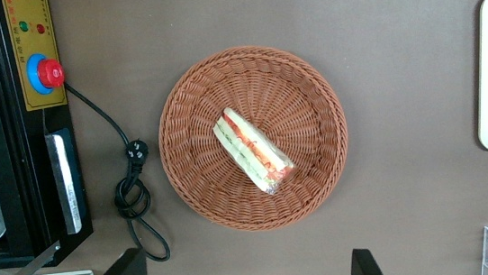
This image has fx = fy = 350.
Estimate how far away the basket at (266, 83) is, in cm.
53.8
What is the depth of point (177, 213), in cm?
62.3
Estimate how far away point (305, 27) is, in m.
0.558
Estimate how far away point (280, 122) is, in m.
0.572
